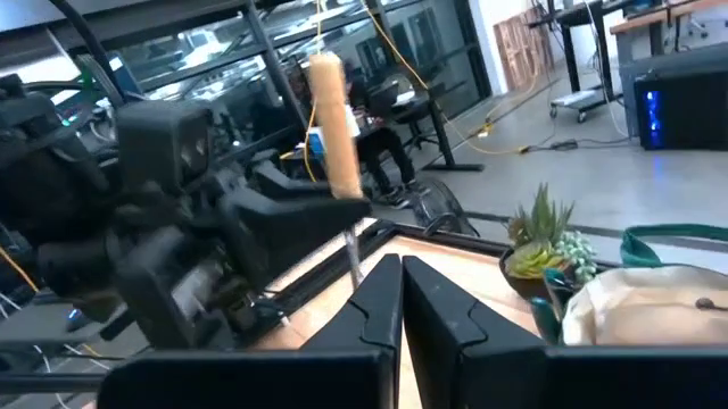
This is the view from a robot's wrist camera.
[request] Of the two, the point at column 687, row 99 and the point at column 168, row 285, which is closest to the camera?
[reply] point at column 168, row 285
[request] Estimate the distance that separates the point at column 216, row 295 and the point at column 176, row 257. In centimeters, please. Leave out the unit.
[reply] 3.0
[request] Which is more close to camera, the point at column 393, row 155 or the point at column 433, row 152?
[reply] point at column 393, row 155
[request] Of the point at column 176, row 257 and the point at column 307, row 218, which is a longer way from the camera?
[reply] point at column 307, row 218
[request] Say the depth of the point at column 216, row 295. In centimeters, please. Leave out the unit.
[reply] 19.1
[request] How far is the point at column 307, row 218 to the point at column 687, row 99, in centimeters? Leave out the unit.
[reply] 288.8
